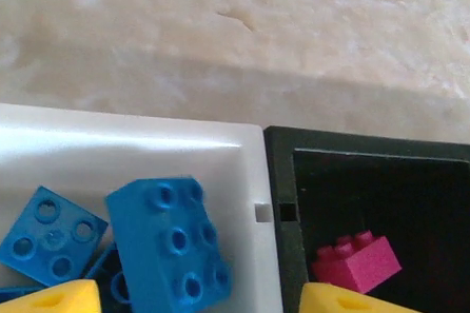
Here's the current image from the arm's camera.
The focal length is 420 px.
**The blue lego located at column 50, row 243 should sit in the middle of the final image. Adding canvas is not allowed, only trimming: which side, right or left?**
Right.

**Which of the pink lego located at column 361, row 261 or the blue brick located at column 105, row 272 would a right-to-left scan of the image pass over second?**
The blue brick.

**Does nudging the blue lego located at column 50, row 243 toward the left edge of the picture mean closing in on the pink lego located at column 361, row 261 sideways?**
No.

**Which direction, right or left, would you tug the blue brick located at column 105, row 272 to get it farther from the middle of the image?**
Left.

